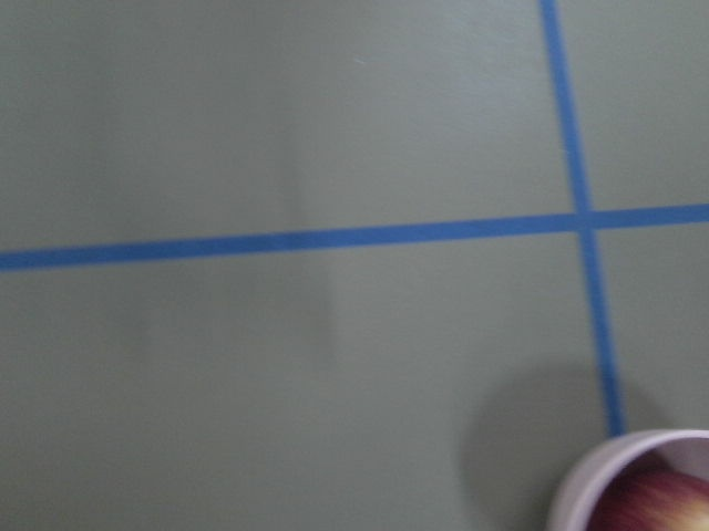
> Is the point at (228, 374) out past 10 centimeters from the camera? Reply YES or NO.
YES
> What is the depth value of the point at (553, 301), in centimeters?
~27.4 centimeters
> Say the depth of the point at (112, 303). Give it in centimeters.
~26.2 centimeters
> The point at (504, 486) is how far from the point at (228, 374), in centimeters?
~15.4 centimeters
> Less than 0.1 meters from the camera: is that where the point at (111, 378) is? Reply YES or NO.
NO
